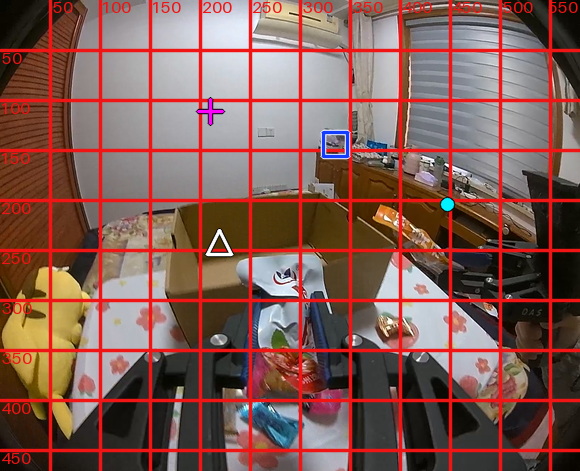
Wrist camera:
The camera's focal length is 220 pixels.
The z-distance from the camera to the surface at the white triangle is 17.4 inches.
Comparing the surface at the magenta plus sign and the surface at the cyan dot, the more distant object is the surface at the magenta plus sign.
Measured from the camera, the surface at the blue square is 80.9 inches away.
